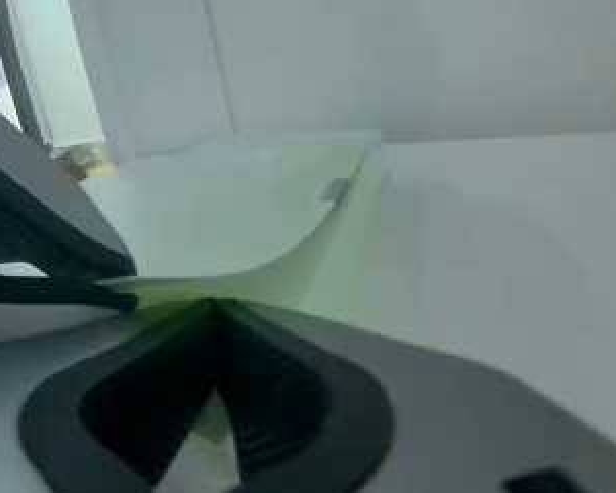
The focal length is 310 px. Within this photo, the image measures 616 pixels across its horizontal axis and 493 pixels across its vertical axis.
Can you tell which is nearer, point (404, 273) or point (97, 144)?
point (404, 273)

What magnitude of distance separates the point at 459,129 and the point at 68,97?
4.909ft

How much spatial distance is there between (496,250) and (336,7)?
0.431 meters

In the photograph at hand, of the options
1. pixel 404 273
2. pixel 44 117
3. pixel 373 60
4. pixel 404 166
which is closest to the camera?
pixel 404 273

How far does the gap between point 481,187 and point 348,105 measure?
0.928 ft

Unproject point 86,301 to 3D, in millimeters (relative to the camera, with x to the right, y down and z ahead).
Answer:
(-61, 20, 76)

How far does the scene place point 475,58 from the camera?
0.422 metres

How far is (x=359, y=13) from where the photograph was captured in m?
0.413

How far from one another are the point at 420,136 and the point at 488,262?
13.43 inches

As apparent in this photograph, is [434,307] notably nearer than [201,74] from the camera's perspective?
Yes

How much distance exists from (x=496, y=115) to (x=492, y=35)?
0.418 feet

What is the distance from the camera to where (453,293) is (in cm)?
22.4

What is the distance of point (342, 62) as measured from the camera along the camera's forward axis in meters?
0.466

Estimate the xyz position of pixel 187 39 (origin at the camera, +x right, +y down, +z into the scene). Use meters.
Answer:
(-0.228, -0.405, 0.482)

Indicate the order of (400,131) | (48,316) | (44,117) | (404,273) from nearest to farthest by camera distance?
(48,316)
(404,273)
(400,131)
(44,117)

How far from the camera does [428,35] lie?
1.364ft

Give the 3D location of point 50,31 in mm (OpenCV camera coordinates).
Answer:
(-1115, -892, 804)

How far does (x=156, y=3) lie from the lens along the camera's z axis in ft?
1.444

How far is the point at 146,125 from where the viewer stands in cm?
62.0

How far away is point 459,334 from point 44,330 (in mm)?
208

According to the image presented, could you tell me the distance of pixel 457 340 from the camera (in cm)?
19.3

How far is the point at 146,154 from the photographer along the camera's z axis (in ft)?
2.184

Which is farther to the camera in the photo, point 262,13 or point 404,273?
point 262,13
